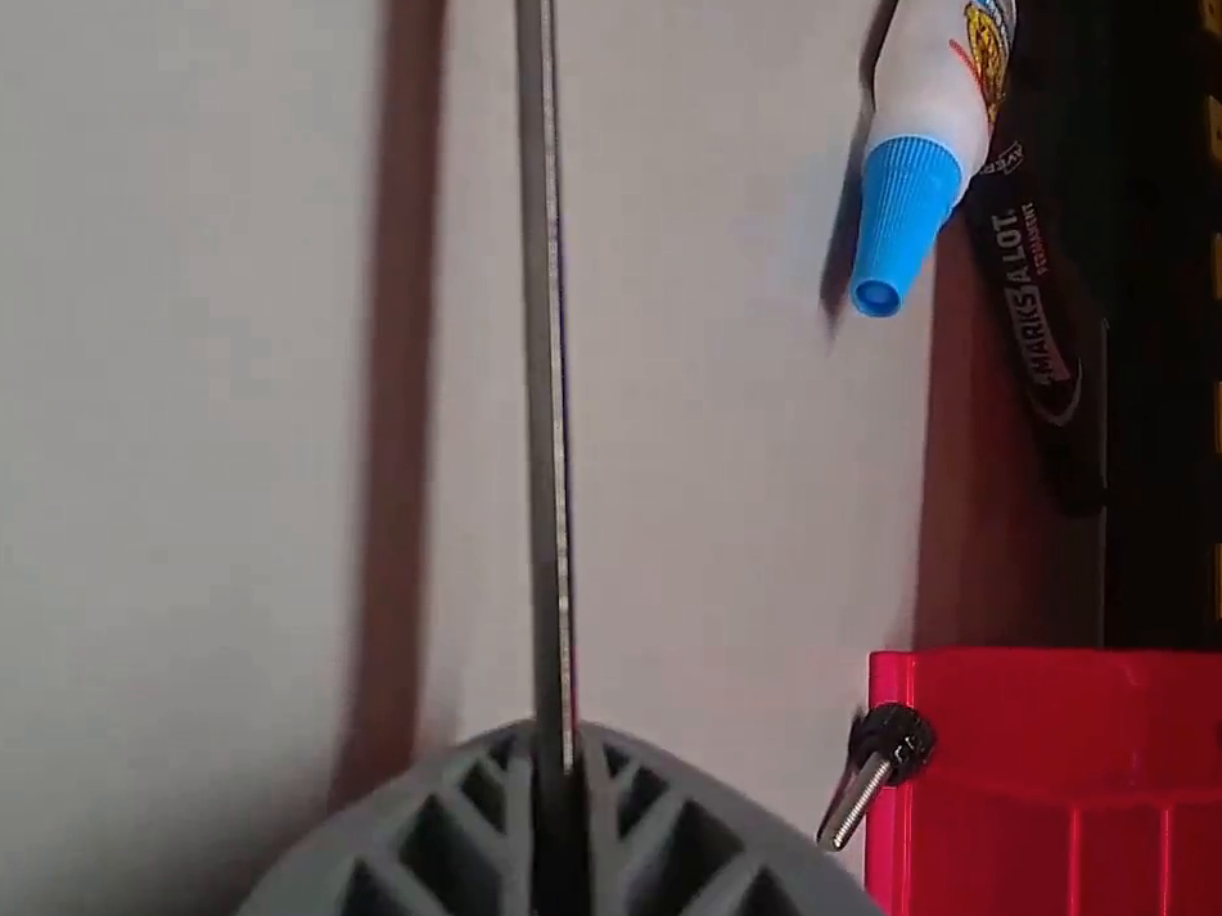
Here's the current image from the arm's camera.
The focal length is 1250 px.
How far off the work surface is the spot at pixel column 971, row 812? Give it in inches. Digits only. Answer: 0.7
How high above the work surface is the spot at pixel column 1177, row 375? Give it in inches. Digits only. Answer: 1.0
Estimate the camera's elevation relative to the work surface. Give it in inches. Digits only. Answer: 3.3
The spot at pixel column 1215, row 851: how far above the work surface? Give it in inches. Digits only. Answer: 2.4
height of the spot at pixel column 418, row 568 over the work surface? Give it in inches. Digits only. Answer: 0.0
